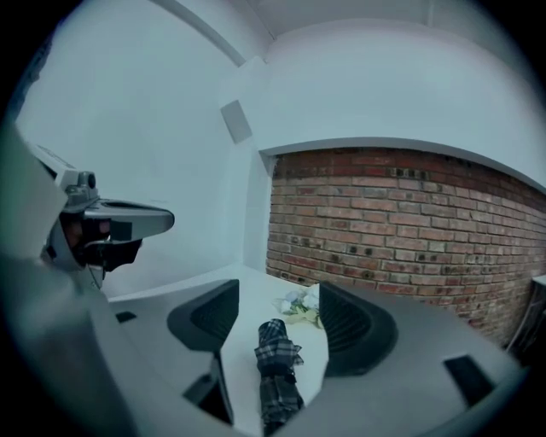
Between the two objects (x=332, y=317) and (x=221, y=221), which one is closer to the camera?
(x=332, y=317)

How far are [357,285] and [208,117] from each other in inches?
46.84

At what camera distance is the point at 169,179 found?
43.7 cm

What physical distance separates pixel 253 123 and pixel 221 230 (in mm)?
653

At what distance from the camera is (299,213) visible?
72.8 centimetres

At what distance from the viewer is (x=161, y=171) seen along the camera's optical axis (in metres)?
0.404

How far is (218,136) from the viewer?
0.621 m

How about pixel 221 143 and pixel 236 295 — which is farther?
pixel 221 143

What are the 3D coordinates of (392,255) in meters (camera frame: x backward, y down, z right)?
(-0.488, 0.188, 0.561)

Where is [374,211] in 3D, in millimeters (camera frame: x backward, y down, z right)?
(-546, -29, 474)

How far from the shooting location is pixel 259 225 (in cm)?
76.7

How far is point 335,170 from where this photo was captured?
2.098 feet

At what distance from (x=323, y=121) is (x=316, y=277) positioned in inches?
32.18

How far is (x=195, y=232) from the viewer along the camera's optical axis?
566 millimetres

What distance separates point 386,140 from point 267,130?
2.036 feet

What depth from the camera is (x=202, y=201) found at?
592 millimetres

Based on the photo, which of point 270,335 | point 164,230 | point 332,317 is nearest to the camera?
point 332,317

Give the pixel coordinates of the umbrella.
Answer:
(275,366)
